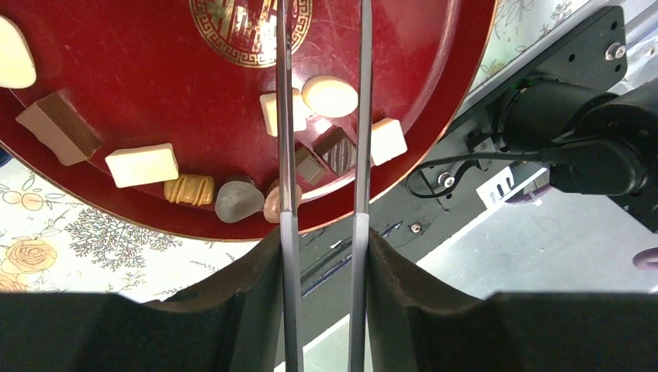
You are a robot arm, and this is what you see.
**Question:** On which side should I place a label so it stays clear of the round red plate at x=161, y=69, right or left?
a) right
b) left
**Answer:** a

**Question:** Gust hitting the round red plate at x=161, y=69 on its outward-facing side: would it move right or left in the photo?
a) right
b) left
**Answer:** a

